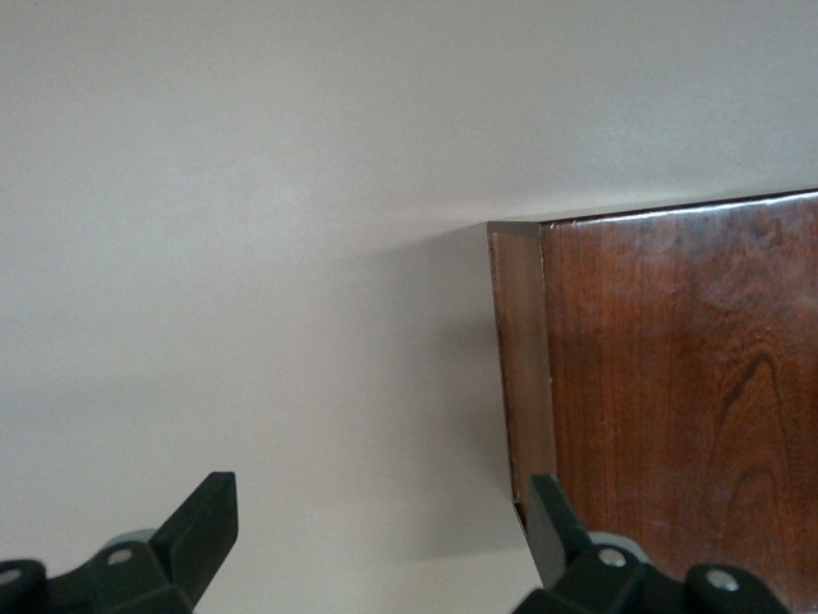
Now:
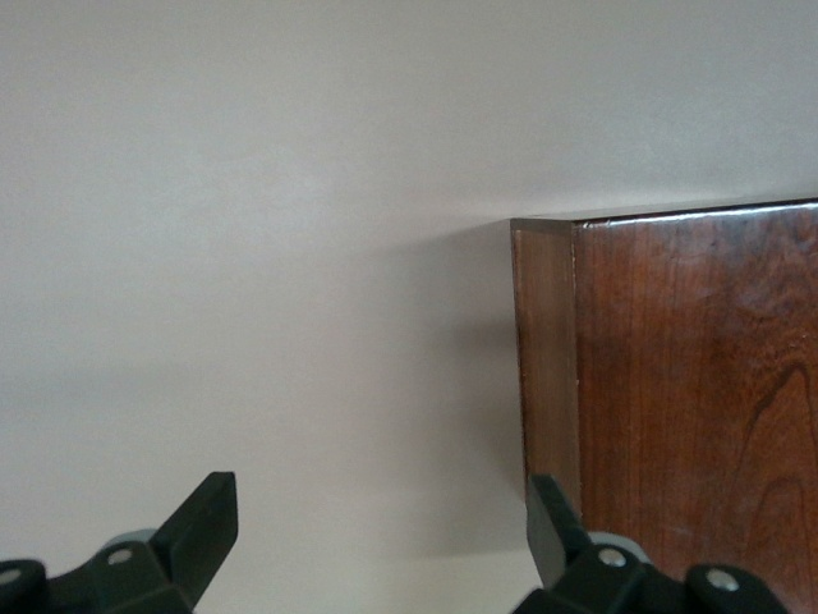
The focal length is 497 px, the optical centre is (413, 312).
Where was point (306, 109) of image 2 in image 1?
[281, 119]
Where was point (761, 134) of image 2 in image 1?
[728, 133]
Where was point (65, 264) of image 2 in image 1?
[46, 279]
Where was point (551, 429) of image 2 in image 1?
[530, 427]
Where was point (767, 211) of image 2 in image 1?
[727, 208]
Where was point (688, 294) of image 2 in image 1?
[655, 291]
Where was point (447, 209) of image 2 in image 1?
[425, 214]
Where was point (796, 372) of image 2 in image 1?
[763, 364]
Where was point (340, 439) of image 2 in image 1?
[326, 445]
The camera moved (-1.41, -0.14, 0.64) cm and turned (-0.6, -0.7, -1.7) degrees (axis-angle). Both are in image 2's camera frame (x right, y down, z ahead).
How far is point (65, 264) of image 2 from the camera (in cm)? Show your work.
Same point in image 1: (46, 279)
Lens distortion: small
With the camera's turn undone = (46, 279) rotated by (0.6, 0.7, 1.7) degrees = (56, 263)
Shift in x = 56 - 65 = -9 px, too small to triangulate
Estimated depth: about 54.1 cm
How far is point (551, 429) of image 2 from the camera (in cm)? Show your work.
Same point in image 1: (530, 427)
Lens distortion: small
With the camera's turn undone = (530, 427) rotated by (0.6, 0.7, 1.7) degrees = (533, 425)
Shift in x = 533 - 551 = -18 px
Pixels from centre = 533 - 413 = 120 px
Depth = (focal length * move right - pixels from centre * move ahead) / shift = (497 * (-1.41) - 120 * 0.64) / (-18) = (-700.77 - 76.8) / (-18) = -777.57 / (-18) = 43.2 cm
